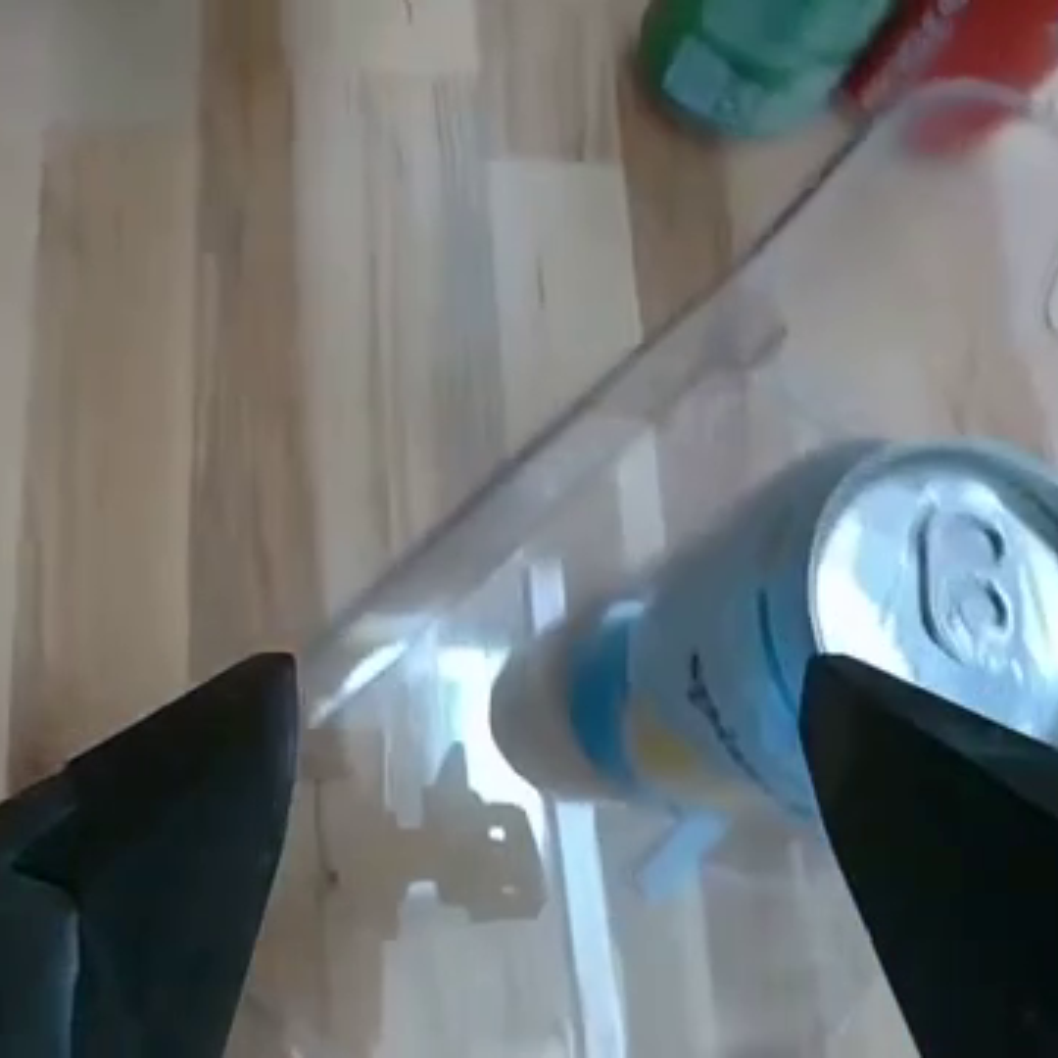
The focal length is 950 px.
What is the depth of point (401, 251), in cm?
28.5
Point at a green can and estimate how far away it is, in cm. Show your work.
Pixel: (747, 60)
Edges: (645, 67), (847, 67)
Size in pixels = 847 - 645 = 202 px
Real size ≈ 6.0 cm
Distance = focal length × real size / size in pixels = 950 × 6.0 / 202 = 28.2 cm
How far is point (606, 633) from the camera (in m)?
0.248
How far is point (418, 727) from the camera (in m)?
0.251
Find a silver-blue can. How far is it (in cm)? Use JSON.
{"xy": [918, 556], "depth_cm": 14.4}
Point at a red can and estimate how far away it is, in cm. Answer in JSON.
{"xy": [994, 42], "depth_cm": 26.7}
